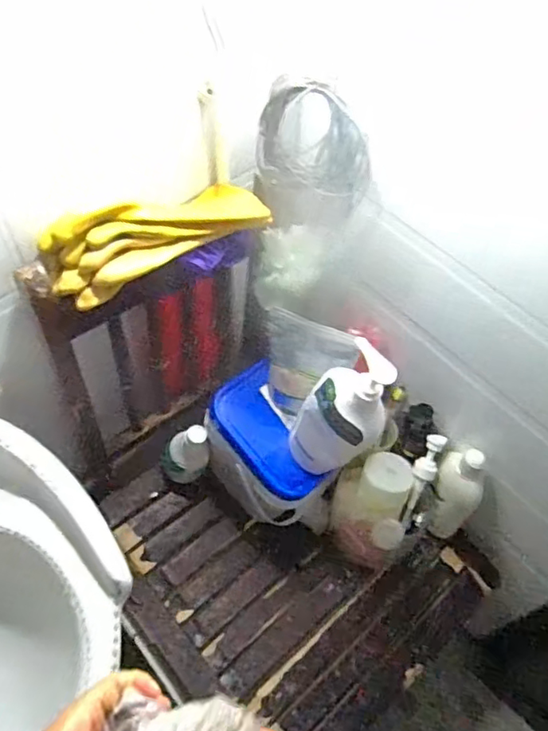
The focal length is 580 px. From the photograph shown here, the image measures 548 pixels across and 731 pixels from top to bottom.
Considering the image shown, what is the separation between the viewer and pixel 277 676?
844mm

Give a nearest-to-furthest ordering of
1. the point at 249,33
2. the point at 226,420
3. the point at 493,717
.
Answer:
the point at 249,33 < the point at 226,420 < the point at 493,717

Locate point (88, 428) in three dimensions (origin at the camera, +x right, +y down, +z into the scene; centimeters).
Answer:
(-25.9, 8.7, 81.3)

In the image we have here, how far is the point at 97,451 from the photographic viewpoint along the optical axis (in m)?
0.855

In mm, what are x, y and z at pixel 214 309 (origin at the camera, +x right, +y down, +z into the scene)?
(-88, -84, 867)

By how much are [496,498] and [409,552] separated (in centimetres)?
16.6

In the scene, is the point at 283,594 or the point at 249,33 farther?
the point at 283,594

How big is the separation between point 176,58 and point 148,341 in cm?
34.4

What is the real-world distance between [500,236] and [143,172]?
441 mm

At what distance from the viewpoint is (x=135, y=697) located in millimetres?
435

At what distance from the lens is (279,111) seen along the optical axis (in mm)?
673

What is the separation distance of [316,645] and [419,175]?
0.681 meters

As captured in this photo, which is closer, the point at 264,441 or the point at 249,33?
the point at 249,33

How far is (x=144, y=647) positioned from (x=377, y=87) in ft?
2.697

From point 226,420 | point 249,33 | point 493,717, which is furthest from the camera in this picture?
point 493,717

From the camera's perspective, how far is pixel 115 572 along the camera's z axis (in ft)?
2.017

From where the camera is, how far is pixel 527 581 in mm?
924

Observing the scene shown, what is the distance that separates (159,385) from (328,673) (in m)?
0.491

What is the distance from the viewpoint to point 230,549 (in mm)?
939

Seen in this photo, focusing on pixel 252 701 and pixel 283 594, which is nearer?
pixel 252 701

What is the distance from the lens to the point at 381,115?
0.700 meters

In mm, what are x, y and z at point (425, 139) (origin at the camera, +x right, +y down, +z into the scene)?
(183, -272, 703)

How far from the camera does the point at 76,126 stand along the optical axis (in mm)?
619
